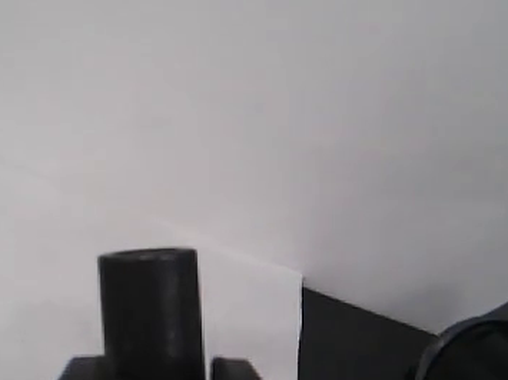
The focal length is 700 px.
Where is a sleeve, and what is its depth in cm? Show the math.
Position in the image: (149, 310)
Edges: (104, 357), (201, 349)
Apparent size = sqrt((201 - 104)^2 + (357 - 349)^2) = 97 px
True size ≈ 1.6 cm
Distance = focal length * true size / apparent size = 700 * 1.6 / 97 = 11.5 cm
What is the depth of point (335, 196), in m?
0.632
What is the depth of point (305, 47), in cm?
58.8
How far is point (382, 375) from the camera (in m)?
0.616
